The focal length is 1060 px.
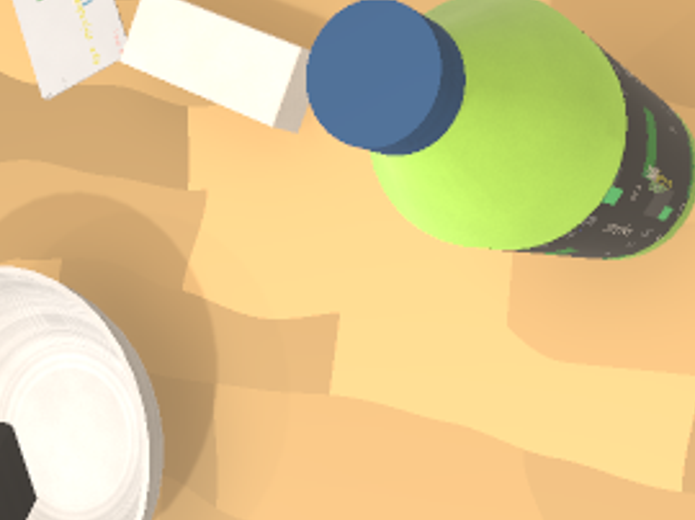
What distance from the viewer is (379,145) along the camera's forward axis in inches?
8.32

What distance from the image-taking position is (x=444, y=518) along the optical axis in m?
0.426

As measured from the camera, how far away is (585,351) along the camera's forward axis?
1.313 ft

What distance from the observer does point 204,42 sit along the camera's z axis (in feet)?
1.503

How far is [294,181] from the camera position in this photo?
46.1cm

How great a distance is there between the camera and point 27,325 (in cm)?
50.9

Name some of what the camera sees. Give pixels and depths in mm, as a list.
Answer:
- block (220, 60): 454 mm
- bowl (57, 415): 513 mm
- bottle (505, 127): 234 mm

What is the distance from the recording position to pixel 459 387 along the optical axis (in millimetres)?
424
